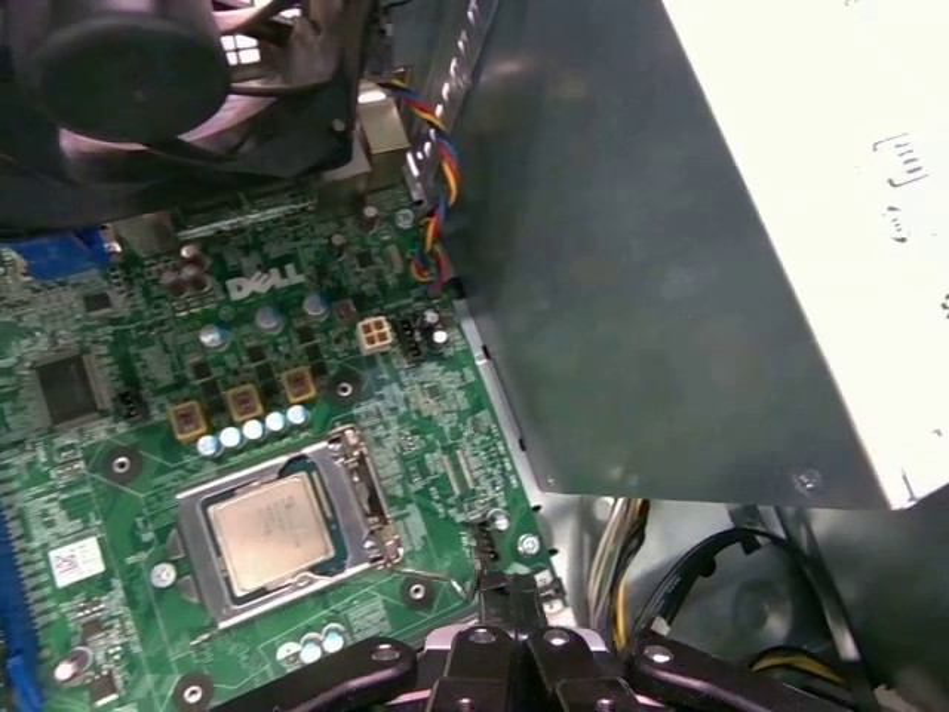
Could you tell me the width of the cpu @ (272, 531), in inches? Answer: 1.3 inches
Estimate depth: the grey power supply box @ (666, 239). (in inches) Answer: 4.5 inches
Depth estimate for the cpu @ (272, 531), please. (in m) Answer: 0.189 metres
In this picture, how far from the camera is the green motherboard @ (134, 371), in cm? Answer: 19.4 centimetres
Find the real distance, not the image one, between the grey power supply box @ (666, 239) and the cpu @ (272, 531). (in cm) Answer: 15.0 centimetres
